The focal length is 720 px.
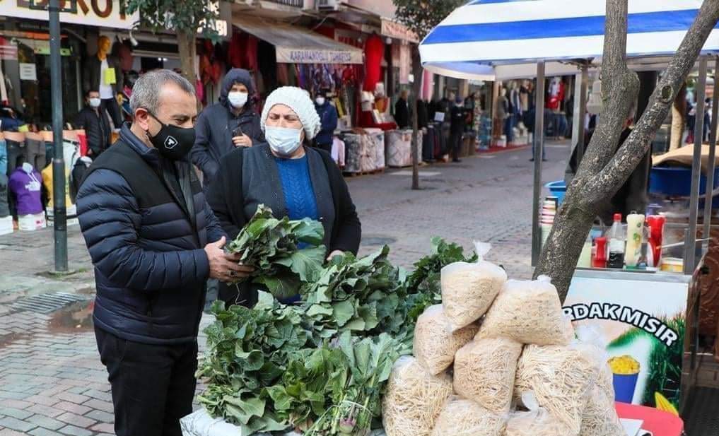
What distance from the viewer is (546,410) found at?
2047 mm

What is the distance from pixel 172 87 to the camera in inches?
106

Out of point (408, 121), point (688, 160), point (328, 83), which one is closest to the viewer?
point (688, 160)

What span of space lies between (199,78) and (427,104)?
9.36 meters

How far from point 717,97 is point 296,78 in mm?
11537

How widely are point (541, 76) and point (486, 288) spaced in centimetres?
321

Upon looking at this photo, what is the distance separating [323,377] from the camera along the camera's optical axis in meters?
2.26

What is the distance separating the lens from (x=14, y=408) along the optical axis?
4.59 meters

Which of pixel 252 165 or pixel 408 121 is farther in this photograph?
pixel 408 121

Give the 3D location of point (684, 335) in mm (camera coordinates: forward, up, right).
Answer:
(3945, -639, 1771)

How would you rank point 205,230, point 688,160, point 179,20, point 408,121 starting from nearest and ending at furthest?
1. point 205,230
2. point 688,160
3. point 179,20
4. point 408,121

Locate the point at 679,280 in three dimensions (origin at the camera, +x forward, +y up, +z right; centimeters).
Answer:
(394, -34, 174)

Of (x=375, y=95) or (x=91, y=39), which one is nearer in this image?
(x=91, y=39)

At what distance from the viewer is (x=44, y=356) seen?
5598 mm

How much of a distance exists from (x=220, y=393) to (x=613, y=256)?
268 cm

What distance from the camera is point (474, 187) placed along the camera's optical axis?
16.2 metres

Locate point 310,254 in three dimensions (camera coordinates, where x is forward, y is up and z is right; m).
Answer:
(2.75, -0.14, -0.18)

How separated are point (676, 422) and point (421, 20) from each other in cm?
1318

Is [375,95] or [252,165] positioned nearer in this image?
[252,165]

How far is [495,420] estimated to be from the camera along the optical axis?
6.79 feet

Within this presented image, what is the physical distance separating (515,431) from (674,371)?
7.60 feet

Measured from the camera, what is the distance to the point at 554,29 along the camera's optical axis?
420 centimetres

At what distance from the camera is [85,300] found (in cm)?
708
